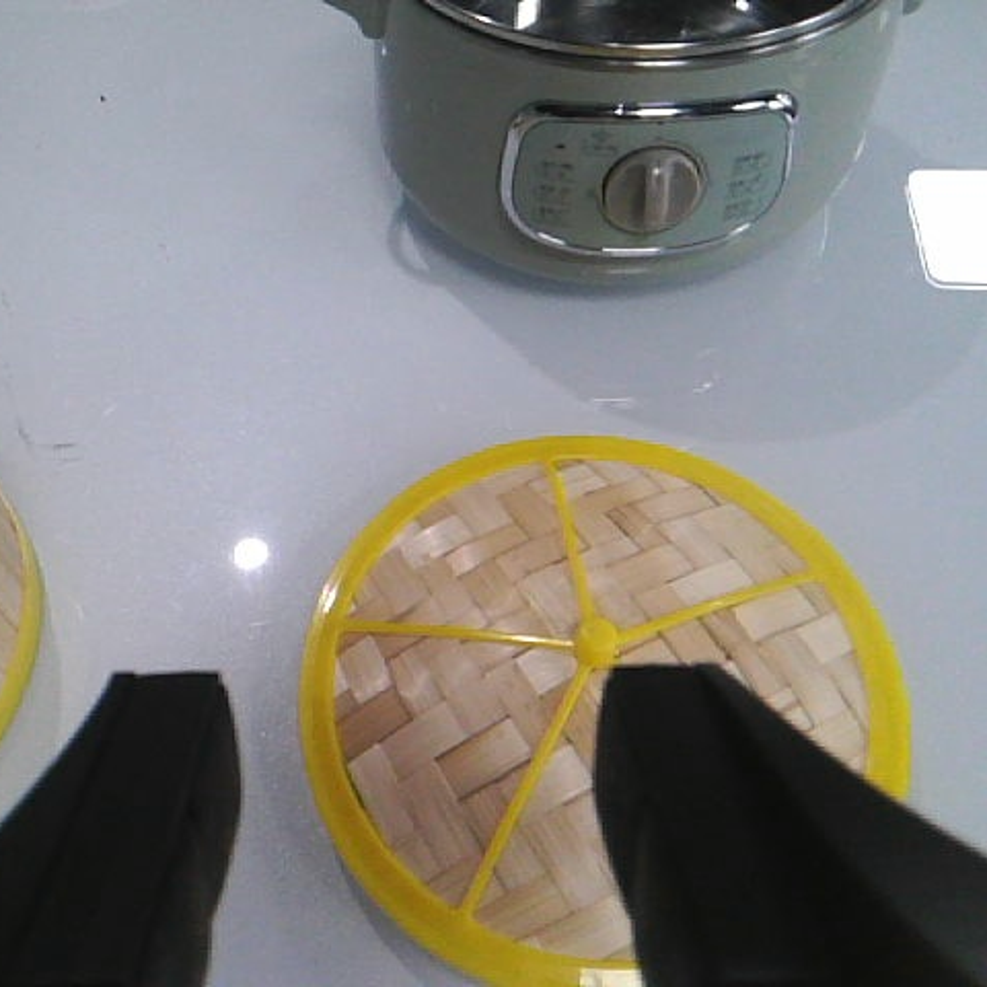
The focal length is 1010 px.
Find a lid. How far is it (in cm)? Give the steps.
Pixel: (545, 564)
Endpoints: (348, 862), (810, 529)
Size in pixels = sqrt((810 - 348)**2 + (862 - 529)**2) = 570 px
Real size ~ 22.2 cm
Distance from the camera = focal length * real size / size in pixels = 1010 * 22.2 / 570 = 39.3 cm
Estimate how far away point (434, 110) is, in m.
0.454
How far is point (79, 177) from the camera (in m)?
0.592
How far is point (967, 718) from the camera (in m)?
0.385
